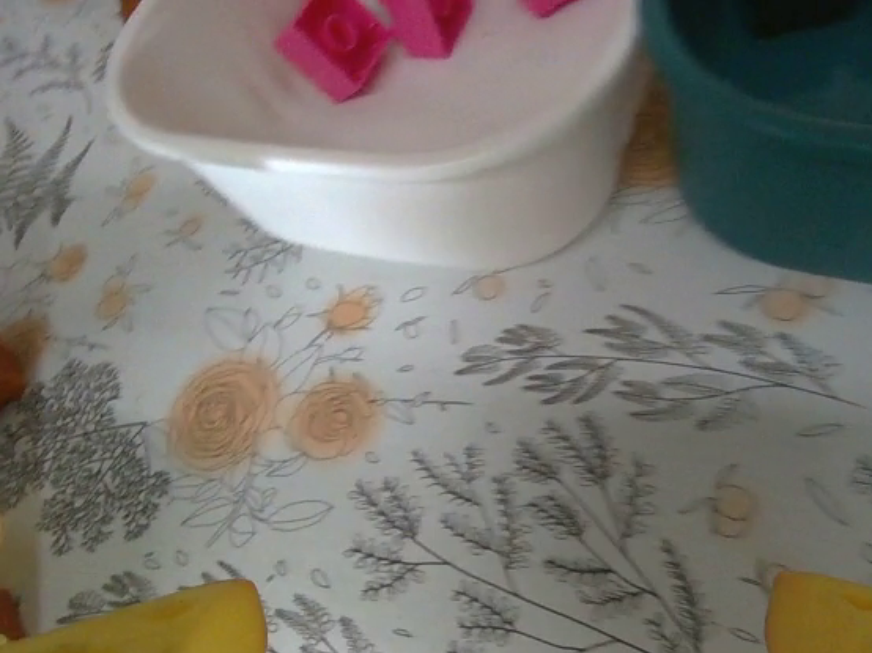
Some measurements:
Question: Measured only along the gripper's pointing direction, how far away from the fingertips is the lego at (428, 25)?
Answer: approx. 20.0 centimeters

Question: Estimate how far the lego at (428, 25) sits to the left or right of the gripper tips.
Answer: left by 3.0 centimeters

